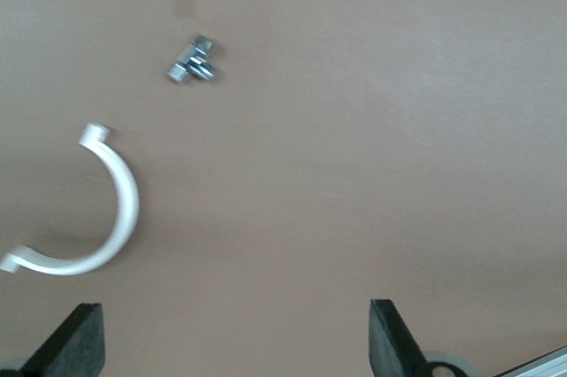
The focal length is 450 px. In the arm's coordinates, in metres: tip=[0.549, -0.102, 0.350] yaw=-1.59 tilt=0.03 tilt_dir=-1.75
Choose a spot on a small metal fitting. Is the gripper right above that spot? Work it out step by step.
Small metal fitting: pixel (191, 61)
Going straight down, the gripper lands at: (250, 166)
Offset right in the image ≈ -0.061 m
Offset up in the image ≈ 0.122 m
Image right, in the arm's axes = (cos(yaw), sin(yaw)) = (cos(-1.59), sin(-1.59)) = (-0.019, -1.000)
Image up, in the arm's axes = (-sin(yaw), cos(yaw)) = (1.000, -0.019)
Move = offset right × image right + offset up × image up = -0.061 × (-0.019, -1.000) + 0.122 × (1.000, -0.019) = (0.123, 0.059) m
Goal = tip + move = (0.549, -0.102) + (0.123, 0.059) = (0.672, -0.043) m
Length of the move = √(0.123² + 0.059²) = 0.136 m
Lined up (within 0.02 m)? 0.136 ≥ 0.02, so no
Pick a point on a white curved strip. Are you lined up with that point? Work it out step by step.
White curved strip: pixel (23, 257)
Going straight down, the gripper lands at: (250, 166)
Offset right in the image ≈ -0.257 m
Offset up in the image ≈ -0.094 m
Image right, in the arm's axes = (cos(yaw), sin(yaw)) = (cos(-1.59), sin(-1.59)) = (-0.019, -1.000)
Image up, in the arm's axes = (-sin(yaw), cos(yaw)) = (1.000, -0.019)
Move = offset right × image right + offset up × image up = -0.257 × (-0.019, -1.000) + (-0.094) × (1.000, -0.019) = (-0.089, 0.259) m
Goal = tip + move = (0.549, -0.102) + (-0.089, 0.259) = (0.460, 0.157) m
Length of the move = √((-0.089)² + 0.259²) = 0.274 m
Lined up (within 0.02 m)? 0.274 ≥ 0.02, so no
